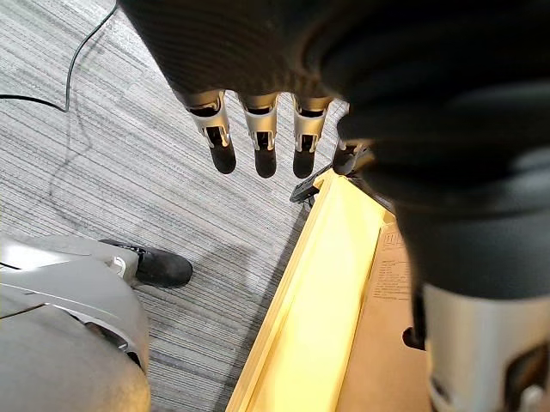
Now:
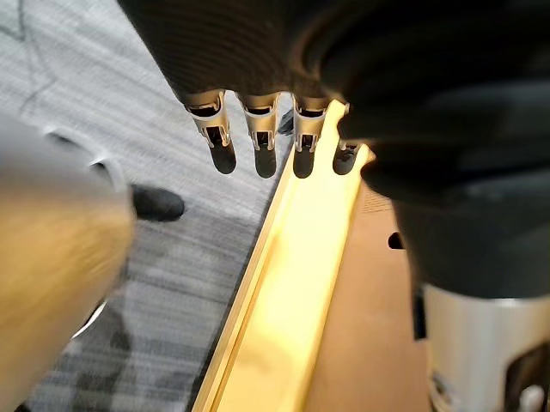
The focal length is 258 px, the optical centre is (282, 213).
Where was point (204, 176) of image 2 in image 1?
[216, 240]
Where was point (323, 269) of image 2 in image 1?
[332, 359]
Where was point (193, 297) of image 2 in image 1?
[189, 372]
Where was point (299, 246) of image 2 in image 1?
[308, 332]
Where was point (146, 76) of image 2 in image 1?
[173, 148]
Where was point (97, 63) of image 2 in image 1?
[130, 134]
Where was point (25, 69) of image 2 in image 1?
[62, 135]
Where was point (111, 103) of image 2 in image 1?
[137, 170]
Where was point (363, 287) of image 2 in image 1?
[376, 387]
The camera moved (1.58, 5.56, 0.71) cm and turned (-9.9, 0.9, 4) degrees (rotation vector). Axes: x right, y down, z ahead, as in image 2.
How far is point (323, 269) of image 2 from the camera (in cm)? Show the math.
Same point in image 1: (332, 359)
Lens distortion: small
With the camera's turn undone = (332, 359) rotated by (9.9, -0.9, -4) degrees = (332, 301)
Disparity in y = 301 - 269 = 32 px
Pixels from centre = 301 - 213 = 88 px
Depth = (focal length * move down - pixels from centre * move ahead) / disparity = (258 * 5.56 - 88 * 0.71) / 32 = (1434.48 - 62.48) / 32 = 1372 / 32 = 42.9 cm
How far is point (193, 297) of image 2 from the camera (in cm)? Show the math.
Same point in image 1: (189, 372)
Lens distortion: small
With the camera's turn undone = (189, 372) rotated by (9.9, -0.9, -4) degrees = (202, 322)
Disparity in y = 322 - 297 = 25 px
Pixels from centre = 322 - 213 = 109 px
Depth = (focal length * move down - pixels from centre * move ahead) / disparity = (258 * 5.56 - 109 * 0.71) / 25 = (1434.48 - 77.39) / 25 = 1357.09 / 25 = 54.3 cm
